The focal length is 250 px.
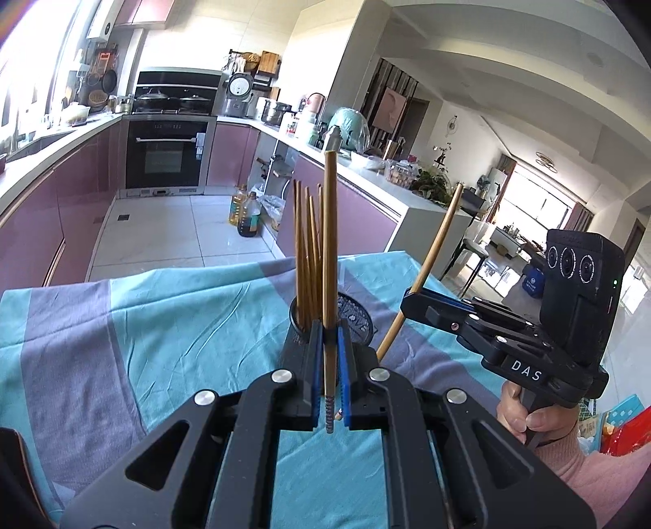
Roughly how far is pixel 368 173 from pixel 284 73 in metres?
1.966

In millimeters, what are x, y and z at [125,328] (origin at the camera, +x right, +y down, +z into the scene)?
(-246, 79, 223)

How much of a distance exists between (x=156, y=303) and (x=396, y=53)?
12.052ft

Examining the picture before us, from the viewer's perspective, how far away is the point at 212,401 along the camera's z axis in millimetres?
63

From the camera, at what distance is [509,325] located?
0.503 feet

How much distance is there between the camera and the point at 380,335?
0.382m

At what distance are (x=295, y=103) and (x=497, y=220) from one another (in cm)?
542.5

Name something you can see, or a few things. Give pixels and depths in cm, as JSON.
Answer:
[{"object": "oven", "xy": [167, 157], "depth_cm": 174.4}]

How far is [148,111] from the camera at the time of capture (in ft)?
4.805

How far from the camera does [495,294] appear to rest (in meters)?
3.260

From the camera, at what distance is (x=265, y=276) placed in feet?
1.339

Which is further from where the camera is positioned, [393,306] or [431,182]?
[431,182]

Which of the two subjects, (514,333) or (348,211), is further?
(348,211)

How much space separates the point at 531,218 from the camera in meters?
4.373

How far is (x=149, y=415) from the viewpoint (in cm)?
16.9

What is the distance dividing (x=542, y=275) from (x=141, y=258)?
4.674m

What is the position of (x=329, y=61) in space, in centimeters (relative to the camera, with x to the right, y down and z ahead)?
(1.6, -157.2, 148.7)
